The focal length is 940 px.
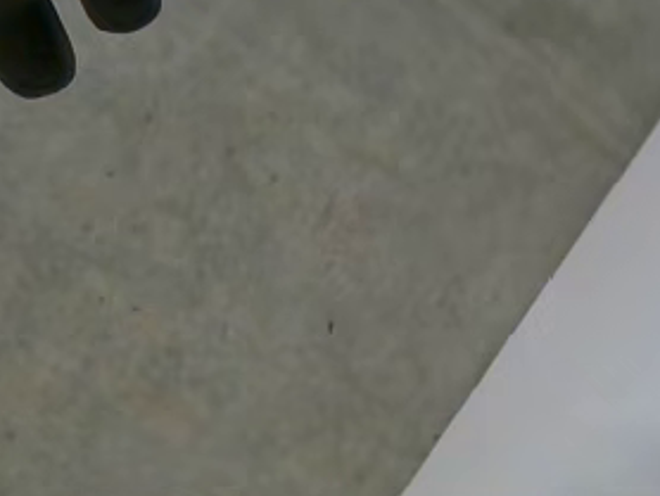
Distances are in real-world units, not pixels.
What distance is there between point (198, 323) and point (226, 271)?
36 millimetres

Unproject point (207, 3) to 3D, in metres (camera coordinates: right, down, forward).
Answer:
(-0.071, -0.145, 0.571)

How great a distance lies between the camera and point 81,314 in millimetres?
559

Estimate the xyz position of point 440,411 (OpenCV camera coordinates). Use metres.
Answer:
(0.071, 0.106, 0.592)

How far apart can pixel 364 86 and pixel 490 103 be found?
0.082m

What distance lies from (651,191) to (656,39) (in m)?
0.130

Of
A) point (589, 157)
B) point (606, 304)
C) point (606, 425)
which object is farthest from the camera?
point (589, 157)

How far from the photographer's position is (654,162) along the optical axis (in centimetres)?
56.8

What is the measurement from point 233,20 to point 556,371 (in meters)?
0.282

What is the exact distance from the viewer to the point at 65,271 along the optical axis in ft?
1.831

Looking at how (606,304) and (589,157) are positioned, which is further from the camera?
(589,157)

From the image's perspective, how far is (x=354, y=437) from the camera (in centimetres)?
58.4

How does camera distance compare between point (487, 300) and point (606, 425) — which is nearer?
point (606, 425)

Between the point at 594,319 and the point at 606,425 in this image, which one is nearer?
the point at 606,425

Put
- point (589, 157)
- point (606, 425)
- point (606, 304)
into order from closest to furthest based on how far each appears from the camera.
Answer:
point (606, 425), point (606, 304), point (589, 157)

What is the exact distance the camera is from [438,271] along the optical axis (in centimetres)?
59.2

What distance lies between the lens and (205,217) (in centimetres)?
57.0

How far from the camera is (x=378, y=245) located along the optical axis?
0.586m

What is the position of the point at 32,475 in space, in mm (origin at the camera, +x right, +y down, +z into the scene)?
(-174, 135, 555)

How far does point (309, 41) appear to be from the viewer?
58.0 centimetres

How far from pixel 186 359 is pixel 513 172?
238 mm

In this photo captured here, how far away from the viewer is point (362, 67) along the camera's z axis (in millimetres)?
585

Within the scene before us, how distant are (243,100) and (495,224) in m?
0.176
